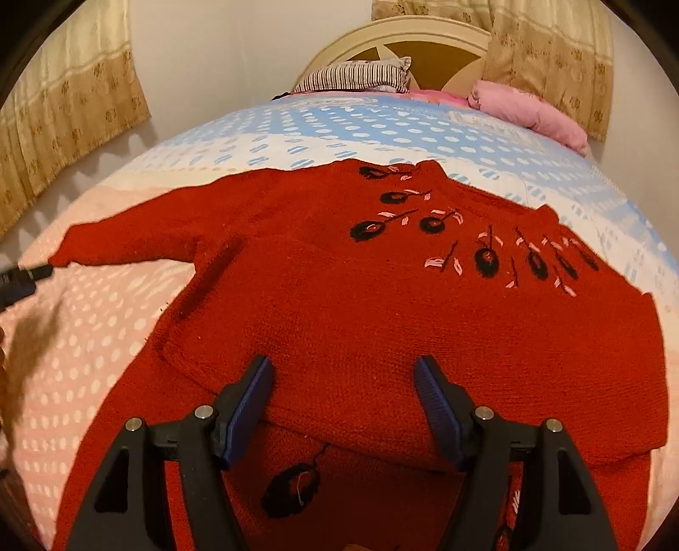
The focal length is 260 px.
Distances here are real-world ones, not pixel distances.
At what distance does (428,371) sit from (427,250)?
0.097 meters

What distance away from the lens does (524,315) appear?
0.417ft

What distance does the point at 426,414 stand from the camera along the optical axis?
90 mm

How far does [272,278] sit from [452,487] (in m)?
0.136

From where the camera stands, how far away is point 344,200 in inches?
8.31

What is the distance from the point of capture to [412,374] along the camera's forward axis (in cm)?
10.6

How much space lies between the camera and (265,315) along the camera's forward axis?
0.124 m

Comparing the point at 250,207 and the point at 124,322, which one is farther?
the point at 250,207

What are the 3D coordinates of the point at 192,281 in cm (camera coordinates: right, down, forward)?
(-8.5, -0.6, 13.1)

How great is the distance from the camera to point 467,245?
173 mm

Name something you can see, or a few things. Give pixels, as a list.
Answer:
- headboard (407, 33)
- bed (106, 339)

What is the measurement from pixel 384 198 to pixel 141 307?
21.6cm

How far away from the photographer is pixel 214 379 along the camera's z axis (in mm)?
101

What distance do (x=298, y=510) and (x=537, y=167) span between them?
0.560 metres

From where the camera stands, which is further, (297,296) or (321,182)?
(321,182)

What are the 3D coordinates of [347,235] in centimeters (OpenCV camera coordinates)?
(0.4, -4.0, 18.0)

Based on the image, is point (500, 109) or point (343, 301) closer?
point (343, 301)

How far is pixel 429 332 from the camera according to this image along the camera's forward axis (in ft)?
0.399
